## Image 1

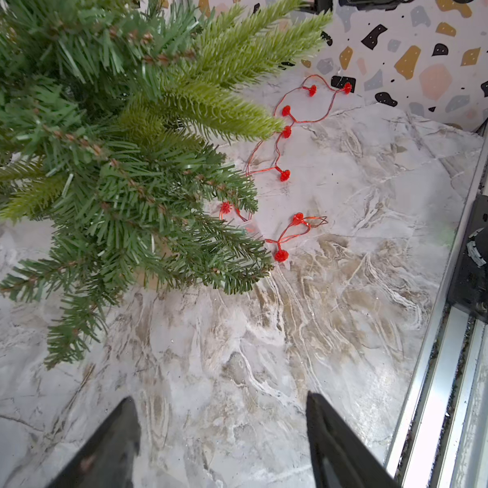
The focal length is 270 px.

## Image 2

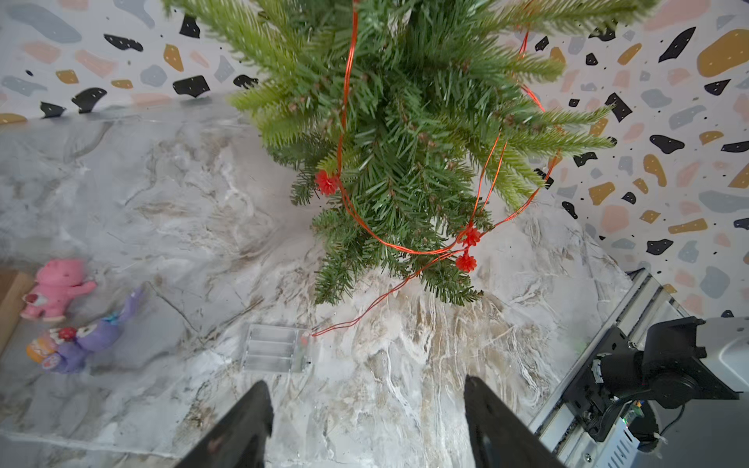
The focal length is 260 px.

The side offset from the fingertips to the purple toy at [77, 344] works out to 29.5 centimeters to the left.
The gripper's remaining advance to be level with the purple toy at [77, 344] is 13.1 centimeters.
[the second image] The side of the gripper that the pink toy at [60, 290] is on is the left.
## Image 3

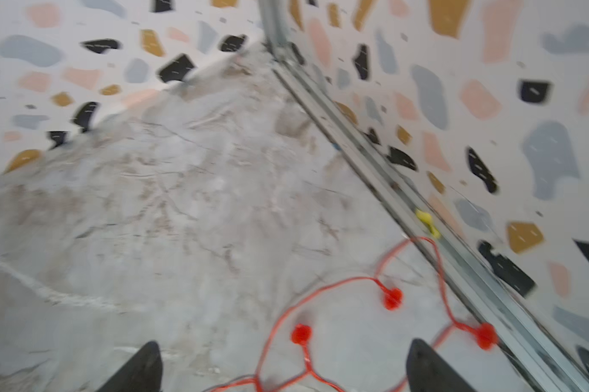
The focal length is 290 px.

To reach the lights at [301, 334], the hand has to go right.
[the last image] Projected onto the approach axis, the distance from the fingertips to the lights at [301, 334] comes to 11.3 centimeters.
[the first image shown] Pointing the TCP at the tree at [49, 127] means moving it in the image up.
